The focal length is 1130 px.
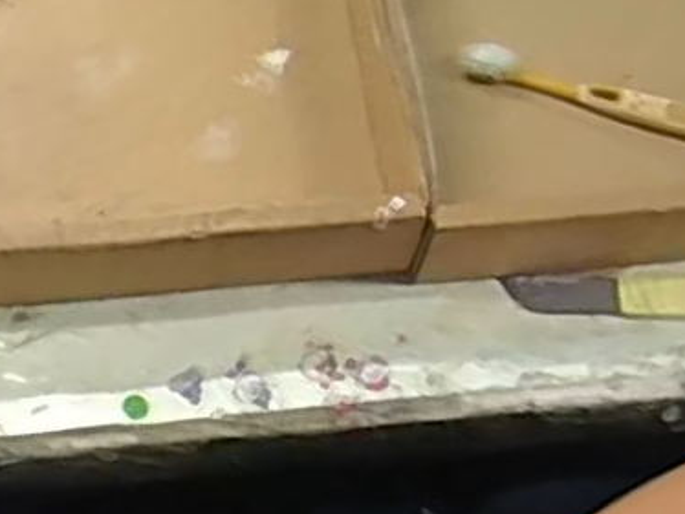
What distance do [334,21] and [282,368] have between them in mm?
182

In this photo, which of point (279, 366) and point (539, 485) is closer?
point (279, 366)

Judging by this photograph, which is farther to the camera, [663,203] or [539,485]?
[539,485]

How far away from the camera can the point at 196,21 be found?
1.849 feet

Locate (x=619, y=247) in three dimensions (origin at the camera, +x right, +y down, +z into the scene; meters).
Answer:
(0.118, -0.005, 0.505)

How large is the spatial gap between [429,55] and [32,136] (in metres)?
0.197

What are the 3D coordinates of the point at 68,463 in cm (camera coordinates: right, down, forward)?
(-11.5, 8.7, 47.4)

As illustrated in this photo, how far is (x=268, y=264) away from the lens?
0.485 metres

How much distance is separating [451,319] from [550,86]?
0.428 ft

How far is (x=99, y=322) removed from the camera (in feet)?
1.620

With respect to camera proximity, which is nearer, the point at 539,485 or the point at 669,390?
the point at 669,390

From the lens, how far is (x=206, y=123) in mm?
536

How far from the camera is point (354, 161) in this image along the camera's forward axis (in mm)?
536

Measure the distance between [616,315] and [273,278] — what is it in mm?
152

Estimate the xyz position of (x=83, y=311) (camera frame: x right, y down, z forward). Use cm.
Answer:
(-11.4, 2.4, 49.4)

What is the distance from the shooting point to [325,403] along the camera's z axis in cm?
48.8

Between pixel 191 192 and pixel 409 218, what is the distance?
0.364 ft

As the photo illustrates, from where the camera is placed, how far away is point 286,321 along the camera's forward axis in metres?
0.501

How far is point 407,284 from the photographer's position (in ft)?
1.698

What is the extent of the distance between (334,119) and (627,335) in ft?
0.540

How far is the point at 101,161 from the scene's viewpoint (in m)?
0.520
